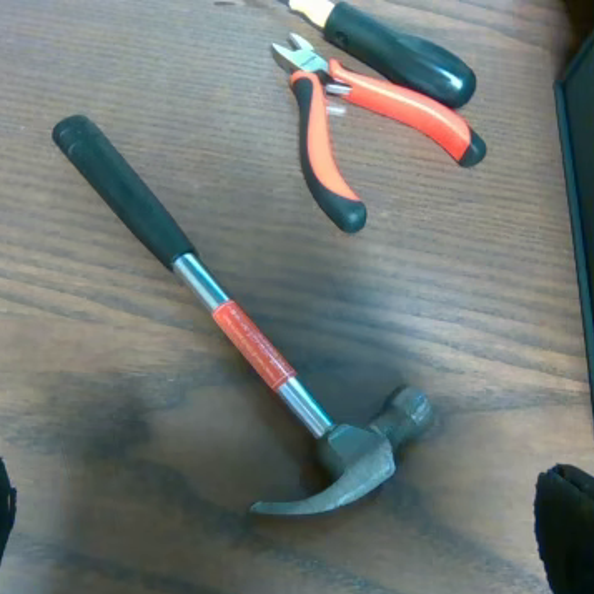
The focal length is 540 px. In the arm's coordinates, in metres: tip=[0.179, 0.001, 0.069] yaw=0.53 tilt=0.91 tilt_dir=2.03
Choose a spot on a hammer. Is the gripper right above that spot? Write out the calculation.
Hammer: at (356, 448)
Where the gripper would land: (249, 522)
Error right in the image ≈ 0.031 m
Error up in the image ≈ 0.020 m
Image right, in the arm's axes = (cos(yaw), sin(yaw)) = (cos(0.53), sin(0.53)) = (0.863, 0.506)
Image up, in the arm's axes = (-sin(yaw), cos(yaw)) = (-0.506, 0.863)
Move = error right × image right + error up × image up = 0.031 × (0.863, 0.506) + 0.020 × (-0.506, 0.863) = (0.017, 0.033) m
Goal = tip + move = (0.179, 0.001) + (0.017, 0.033) = (0.196, 0.034) m
Length of the move = √(0.017² + 0.033²) = 0.037 m
Lined up (within 0.02 m)? 0.037 ≥ 0.02, so no
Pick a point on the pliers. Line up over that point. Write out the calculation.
Pliers: at (381, 97)
Where the gripper would land: (249, 522)
Error right in the image ≈ 0.054 m
Error up in the image ≈ 0.175 m
Image right, in the arm's axes = (cos(yaw), sin(yaw)) = (cos(0.53), sin(0.53)) = (0.863, 0.506)
Image up, in the arm's axes = (-sin(yaw), cos(yaw)) = (-0.506, 0.863)
Move = error right × image right + error up × image up = 0.054 × (0.863, 0.506) + 0.175 × (-0.506, 0.863) = (-0.042, 0.178) m
Goal = tip + move = (0.179, 0.001) + (-0.042, 0.178) = (0.137, 0.179) m
Length of the move = √((-0.042)² + 0.178²) = 0.183 m
Lined up to begin with (within 0.02 m)? 0.183 ≥ 0.02, so no
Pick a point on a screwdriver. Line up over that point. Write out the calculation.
Screwdriver: at (418, 65)
Where the gripper would land: (249, 522)
Error right in the image ≈ 0.070 m
Error up in the image ≈ 0.190 m
Image right, in the arm's axes = (cos(yaw), sin(yaw)) = (cos(0.53), sin(0.53)) = (0.863, 0.506)
Image up, in the arm's axes = (-sin(yaw), cos(yaw)) = (-0.506, 0.863)
Move = error right × image right + error up × image up = 0.070 × (0.863, 0.506) + 0.190 × (-0.506, 0.863) = (-0.036, 0.199) m
Goal = tip + move = (0.179, 0.001) + (-0.036, 0.199) = (0.143, 0.200) m
Length of the move = √((-0.036)² + 0.199²) = 0.202 m
Lined up to begin with (within 0.02 m)? 0.202 ≥ 0.02, so no
